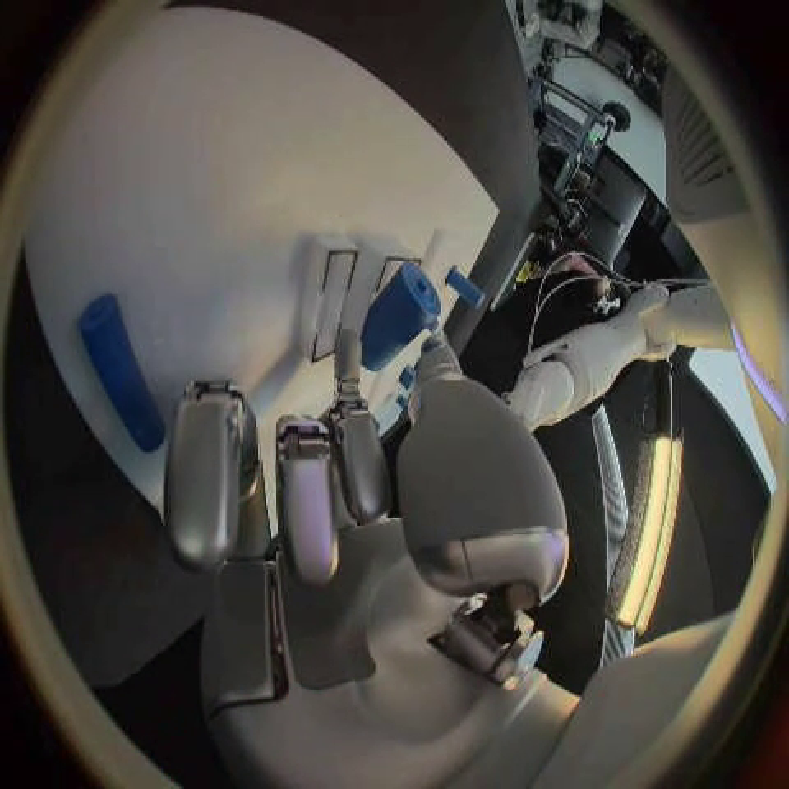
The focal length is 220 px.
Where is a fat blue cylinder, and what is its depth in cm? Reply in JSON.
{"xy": [410, 304], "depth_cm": 12.1}
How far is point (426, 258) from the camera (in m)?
0.18
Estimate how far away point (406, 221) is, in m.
0.13
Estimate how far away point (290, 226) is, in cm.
7.9
